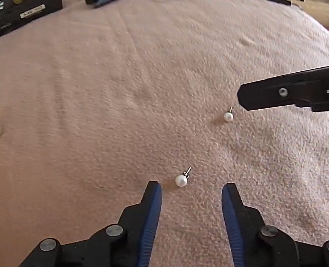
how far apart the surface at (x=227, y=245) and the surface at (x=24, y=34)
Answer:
15.2 in
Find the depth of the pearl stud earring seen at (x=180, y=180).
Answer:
6.4 in
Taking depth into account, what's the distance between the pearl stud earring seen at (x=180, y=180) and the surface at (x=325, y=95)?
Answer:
4.5 in
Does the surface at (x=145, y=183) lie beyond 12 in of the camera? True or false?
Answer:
false
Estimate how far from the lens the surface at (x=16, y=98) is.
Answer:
8.2 in
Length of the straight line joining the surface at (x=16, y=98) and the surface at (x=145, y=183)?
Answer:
6.9 in
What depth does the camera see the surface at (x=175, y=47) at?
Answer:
10.1 in
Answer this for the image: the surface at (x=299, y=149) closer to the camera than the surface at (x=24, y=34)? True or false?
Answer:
true
